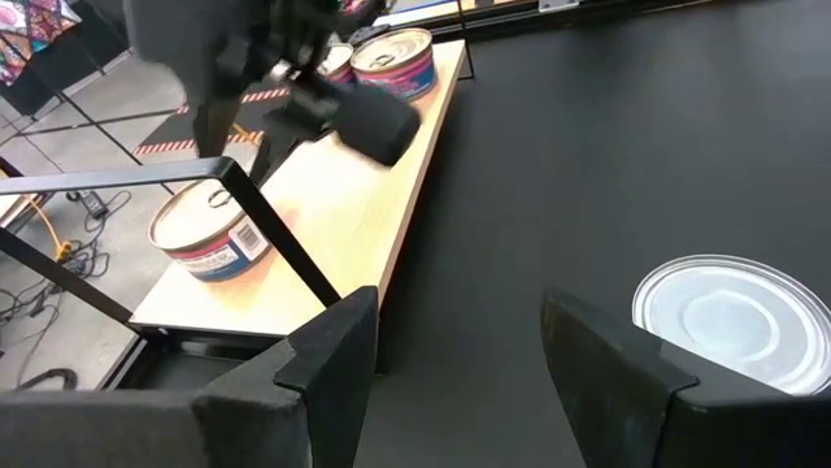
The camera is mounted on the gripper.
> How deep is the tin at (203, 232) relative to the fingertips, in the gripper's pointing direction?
18.7 cm along the approach axis.
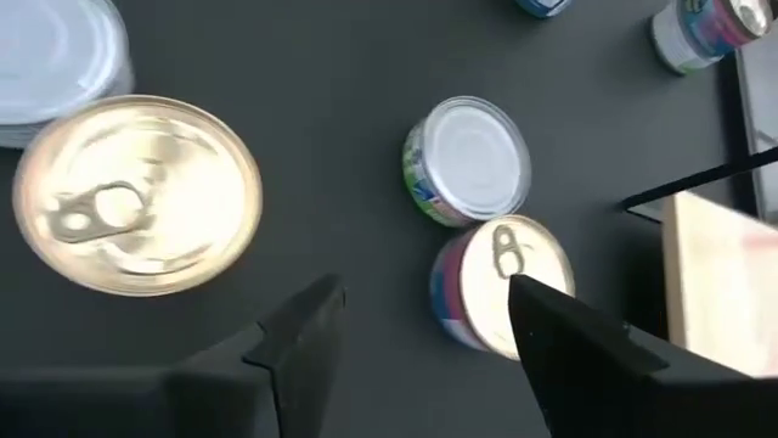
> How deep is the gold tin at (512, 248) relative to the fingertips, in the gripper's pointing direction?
12.0 cm along the approach axis.
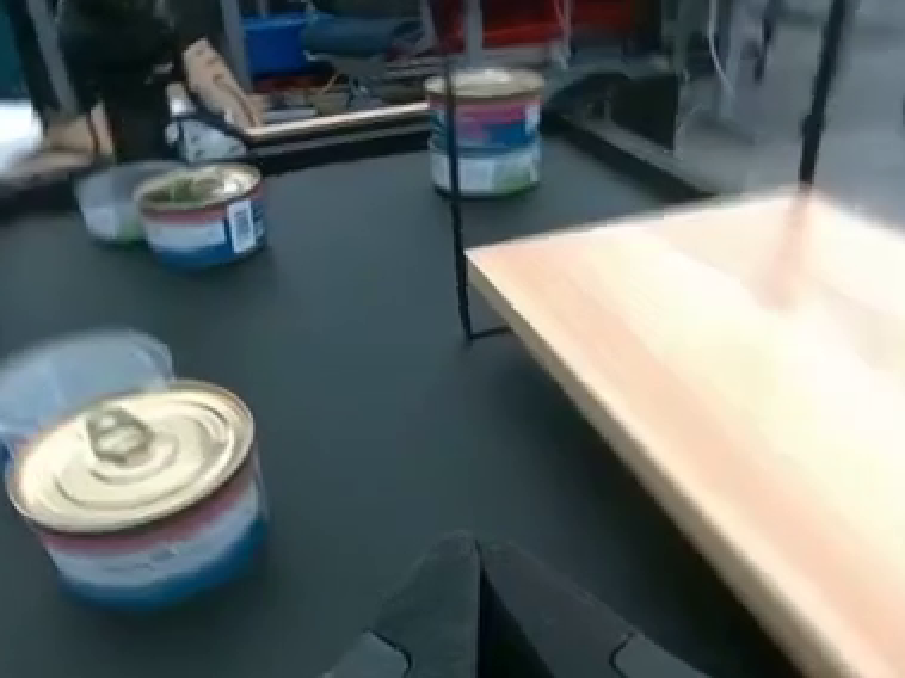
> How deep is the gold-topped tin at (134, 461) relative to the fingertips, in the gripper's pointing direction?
15.1 cm along the approach axis.
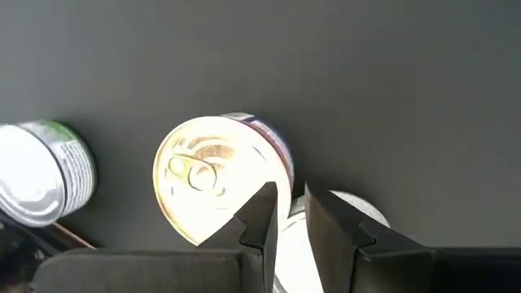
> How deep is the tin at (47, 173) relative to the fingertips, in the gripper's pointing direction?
8.7 cm along the approach axis.
